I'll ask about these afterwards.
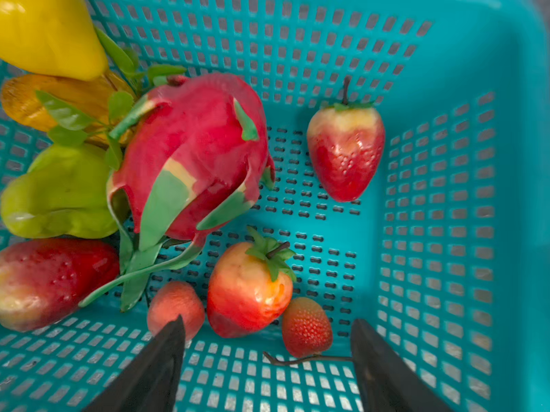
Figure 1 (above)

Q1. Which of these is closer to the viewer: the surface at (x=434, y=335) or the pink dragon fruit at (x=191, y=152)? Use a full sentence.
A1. Checking the surface at (x=434, y=335) against the pink dragon fruit at (x=191, y=152), the one with less depth is the pink dragon fruit at (x=191, y=152).

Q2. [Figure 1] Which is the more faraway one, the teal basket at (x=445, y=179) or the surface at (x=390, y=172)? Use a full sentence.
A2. Between the teal basket at (x=445, y=179) and the surface at (x=390, y=172), the object deeper in the scene is the surface at (x=390, y=172).

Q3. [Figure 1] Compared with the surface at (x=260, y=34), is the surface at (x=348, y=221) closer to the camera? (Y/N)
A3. N

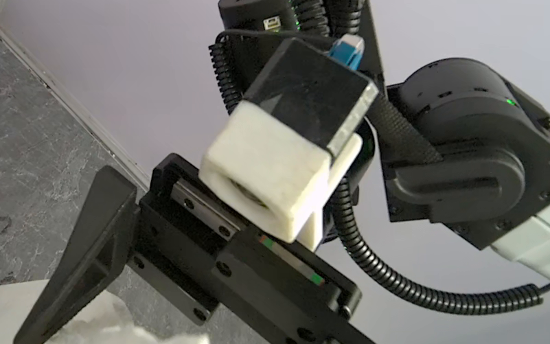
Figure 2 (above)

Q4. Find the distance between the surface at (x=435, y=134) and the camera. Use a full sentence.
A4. In this image, the depth of the surface at (x=435, y=134) is roughly 260 millimetres.

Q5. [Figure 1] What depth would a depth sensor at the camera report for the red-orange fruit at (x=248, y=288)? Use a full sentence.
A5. The depth of the red-orange fruit at (x=248, y=288) is 161 millimetres.

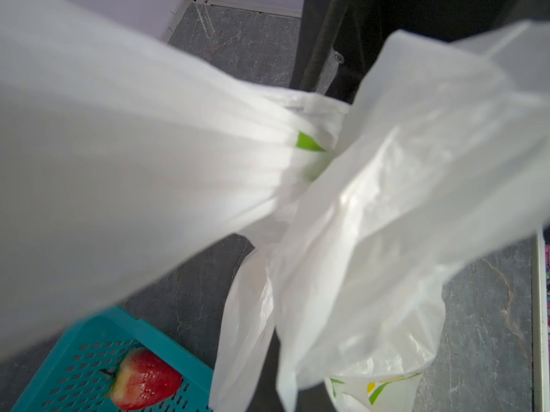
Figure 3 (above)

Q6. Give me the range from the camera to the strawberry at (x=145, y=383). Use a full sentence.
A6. Along the camera's viewing axis, the strawberry at (x=145, y=383) is 284 millimetres out.

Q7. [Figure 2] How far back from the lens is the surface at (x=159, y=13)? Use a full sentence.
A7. The surface at (x=159, y=13) lies at roughly 654 millimetres from the camera.

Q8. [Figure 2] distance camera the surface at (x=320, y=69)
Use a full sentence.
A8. Along the camera's viewing axis, the surface at (x=320, y=69) is 141 millimetres out.

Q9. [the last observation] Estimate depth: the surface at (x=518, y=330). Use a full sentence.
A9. From the lens, the surface at (x=518, y=330) is about 288 millimetres away.

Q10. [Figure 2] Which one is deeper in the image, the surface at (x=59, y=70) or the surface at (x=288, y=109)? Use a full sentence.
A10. From the camera's viewpoint, the farther of the surface at (x=288, y=109) and the surface at (x=59, y=70) is the surface at (x=59, y=70).

